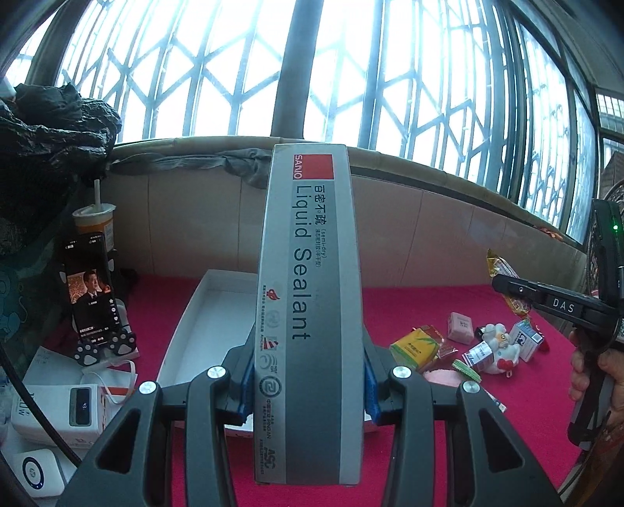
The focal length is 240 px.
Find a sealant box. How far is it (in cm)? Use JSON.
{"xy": [308, 312], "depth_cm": 9.2}
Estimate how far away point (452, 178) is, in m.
0.537
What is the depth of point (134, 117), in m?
0.471
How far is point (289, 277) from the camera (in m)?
0.098
